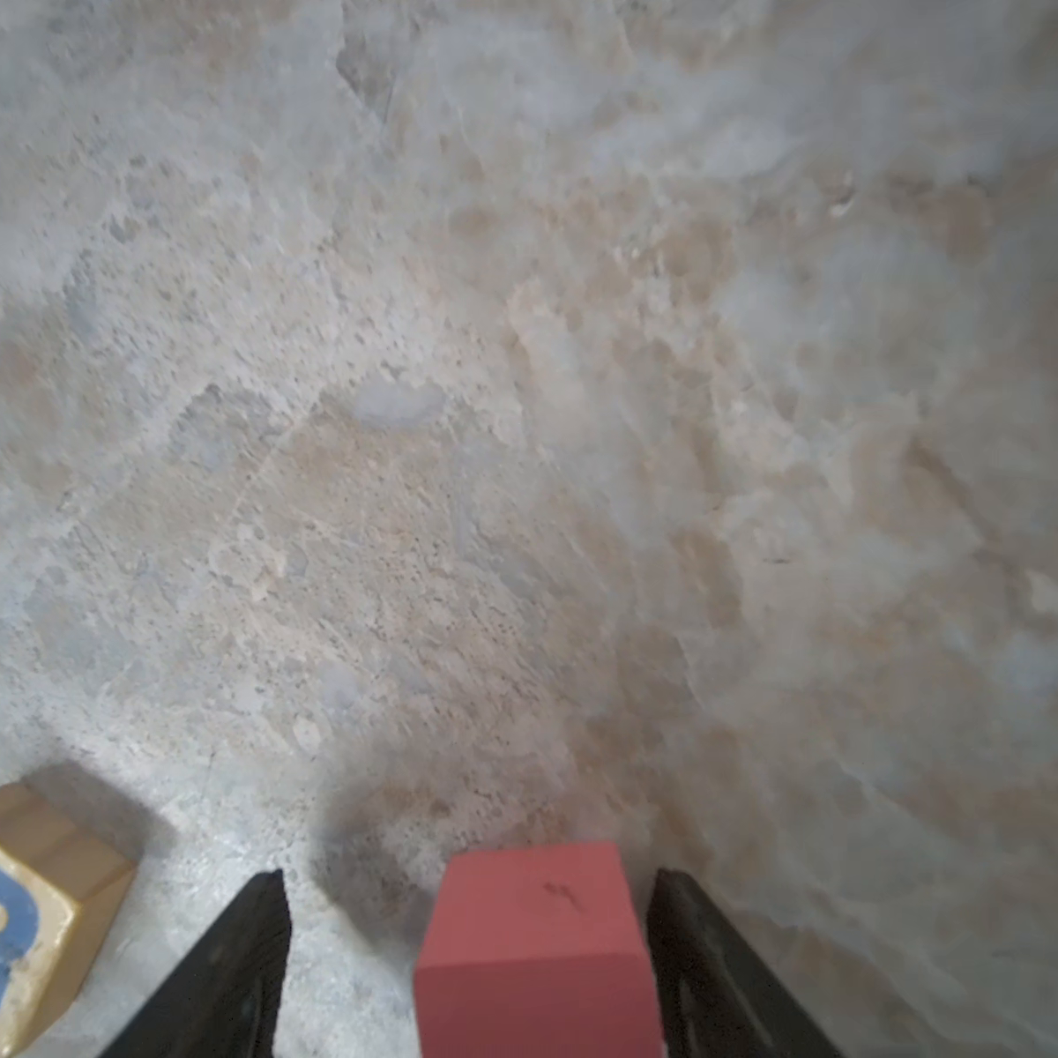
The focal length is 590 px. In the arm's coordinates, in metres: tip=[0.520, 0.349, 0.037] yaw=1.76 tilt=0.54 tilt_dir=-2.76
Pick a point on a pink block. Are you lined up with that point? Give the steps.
Pink block: pixel (532, 979)
Where the gripper would land: (457, 910)
Offset right in the image ≈ 0.012 m
Offset up in the image ≈ 0.002 m
Image right, in the arm's axes = (cos(yaw), sin(yaw)) = (cos(1.76), sin(1.76)) = (-0.188, 0.982)
Image up, in the arm's axes = (-sin(yaw), cos(yaw)) = (-0.982, -0.188)
Move = offset right * image right + offset up * image up = 0.012 * (-0.188, 0.982) + 0.002 * (-0.982, -0.188) = (-0.004, 0.011) m
Target = tip + move = (0.520, 0.349) + (-0.004, 0.011) = (0.516, 0.360) m
Length of the move = sqrt((-0.004)^2 + 0.011^2) = 0.012 m
Lined up (within 0.02 m)? 0.012 < 0.02, so yes
